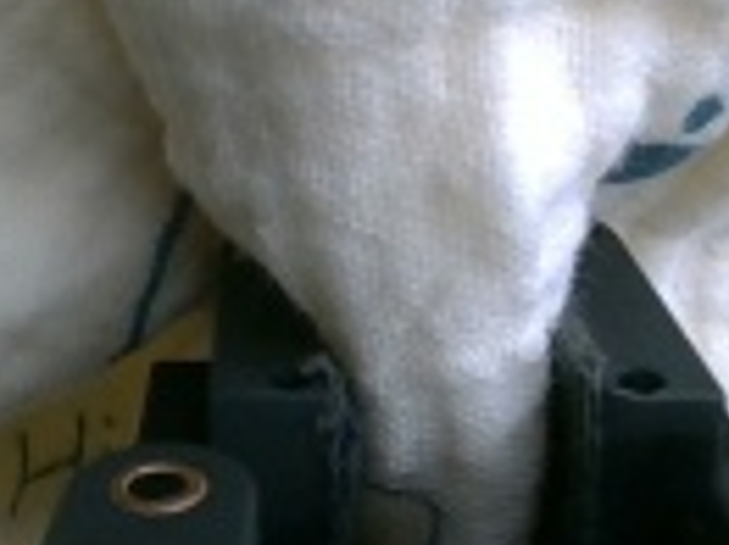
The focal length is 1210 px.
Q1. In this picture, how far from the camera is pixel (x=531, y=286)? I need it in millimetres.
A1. Approx. 83 millimetres.

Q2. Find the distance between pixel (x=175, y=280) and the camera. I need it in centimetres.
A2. Approx. 9.8 centimetres.

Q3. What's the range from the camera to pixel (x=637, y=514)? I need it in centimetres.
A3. Approx. 7.9 centimetres.

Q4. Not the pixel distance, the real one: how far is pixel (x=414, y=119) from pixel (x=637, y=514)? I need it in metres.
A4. Approx. 0.029 metres.

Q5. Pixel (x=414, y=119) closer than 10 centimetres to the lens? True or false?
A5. True.

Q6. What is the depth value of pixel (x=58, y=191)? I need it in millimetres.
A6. Approx. 92 millimetres.

